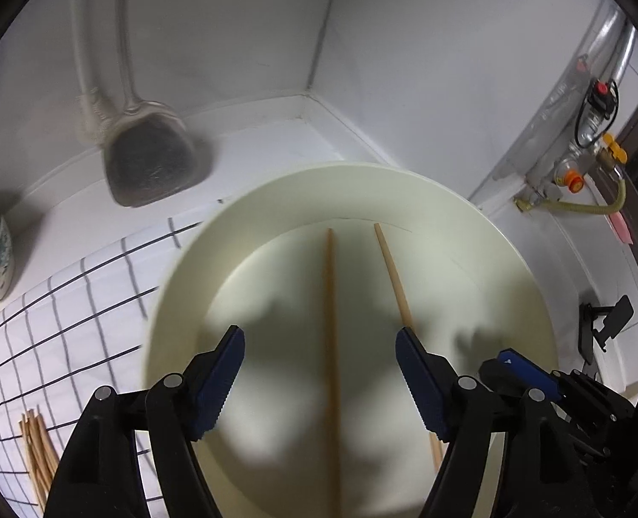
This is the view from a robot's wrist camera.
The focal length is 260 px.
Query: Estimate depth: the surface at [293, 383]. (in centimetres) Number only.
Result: 15.6
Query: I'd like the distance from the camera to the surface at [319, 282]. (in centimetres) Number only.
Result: 19.3
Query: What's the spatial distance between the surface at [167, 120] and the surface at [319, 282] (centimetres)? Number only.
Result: 19.6
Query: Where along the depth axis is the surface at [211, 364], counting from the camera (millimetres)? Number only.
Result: 81
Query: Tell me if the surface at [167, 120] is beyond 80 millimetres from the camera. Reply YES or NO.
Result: YES
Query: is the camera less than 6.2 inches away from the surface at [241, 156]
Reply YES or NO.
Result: NO
